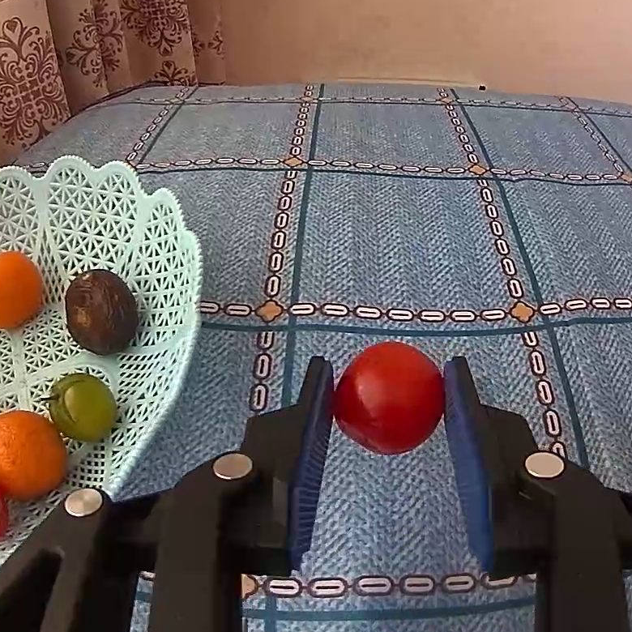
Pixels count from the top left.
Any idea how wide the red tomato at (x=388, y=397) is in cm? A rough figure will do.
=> 3
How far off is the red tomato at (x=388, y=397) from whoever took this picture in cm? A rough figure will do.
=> 11
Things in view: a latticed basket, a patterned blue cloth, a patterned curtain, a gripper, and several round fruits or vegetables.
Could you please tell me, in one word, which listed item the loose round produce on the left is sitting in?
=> Basket
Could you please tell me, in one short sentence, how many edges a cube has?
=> A cube has twelve edges.
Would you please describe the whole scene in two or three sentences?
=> A dark two-fingered gripper is in front of a surface covered with a blue cloth that has a chain-like grid pattern. On the left is a pale, latticed basket with several rounded pieces of produce in different colours. A curtain with ornate brown motifs hangs in the upper left, in front of a plain, peach-toned background.
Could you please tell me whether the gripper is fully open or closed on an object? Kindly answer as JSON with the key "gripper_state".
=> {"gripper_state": "closed on an object"}
